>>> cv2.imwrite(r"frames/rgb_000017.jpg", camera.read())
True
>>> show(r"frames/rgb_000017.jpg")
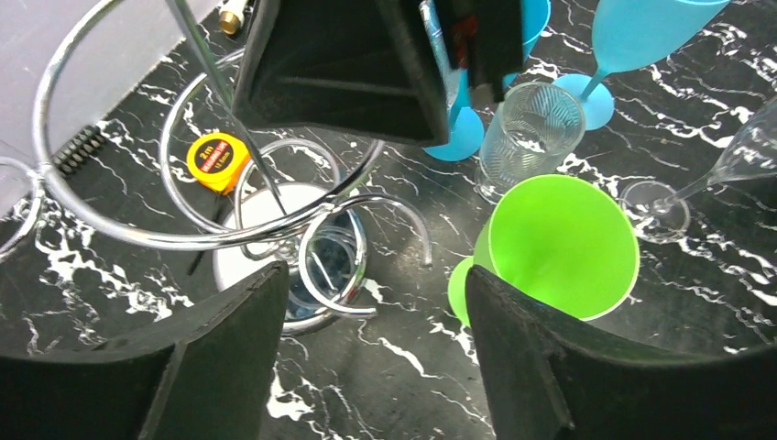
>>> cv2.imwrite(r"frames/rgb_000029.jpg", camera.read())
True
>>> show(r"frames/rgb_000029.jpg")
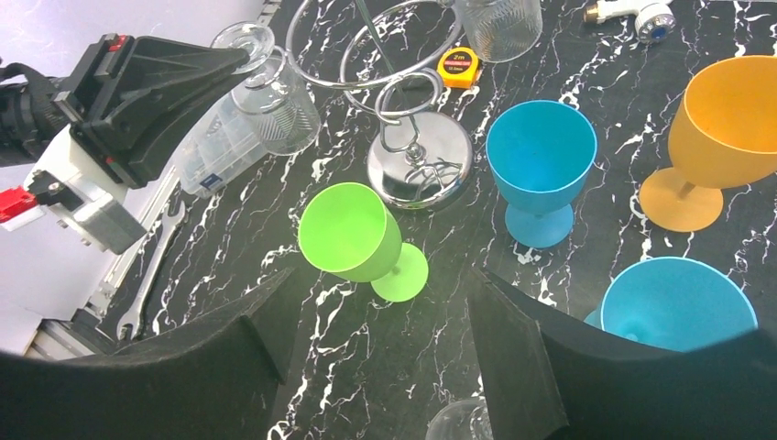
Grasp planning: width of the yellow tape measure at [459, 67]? 57 mm
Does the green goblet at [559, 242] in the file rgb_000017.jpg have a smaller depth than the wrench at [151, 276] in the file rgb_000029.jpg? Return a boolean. true
